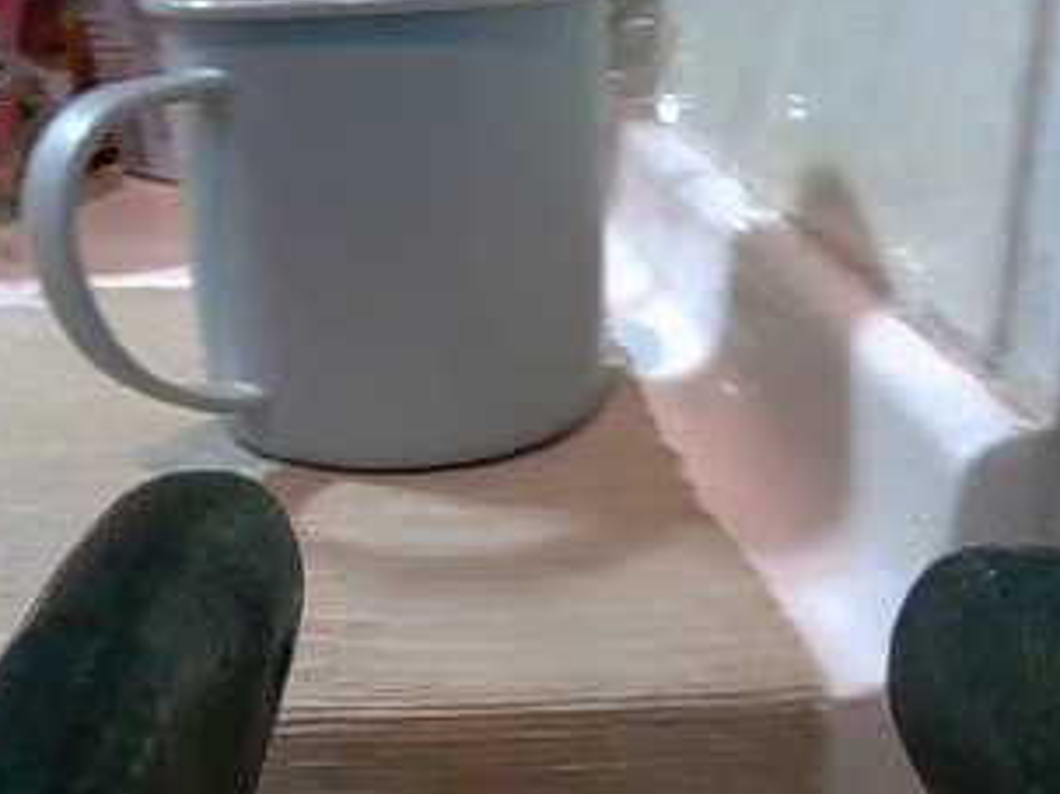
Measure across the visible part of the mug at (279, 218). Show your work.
Actual size ≈ 9.8 cm
Edges: (26, 218), (599, 218)
Apparent size = 599 - 26 = 573 px
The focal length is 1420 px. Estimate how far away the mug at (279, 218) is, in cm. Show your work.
Depth = focal length × actual size / apparent size = 1420 × 9.8 / 573 = 24.3 cm
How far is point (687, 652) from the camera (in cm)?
18.7
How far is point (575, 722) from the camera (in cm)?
18.3
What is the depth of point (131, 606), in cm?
7.8
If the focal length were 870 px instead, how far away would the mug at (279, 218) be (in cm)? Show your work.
Depth = focal length × actual size / apparent size = 870 × 9.8 / 573 = 14.9 cm
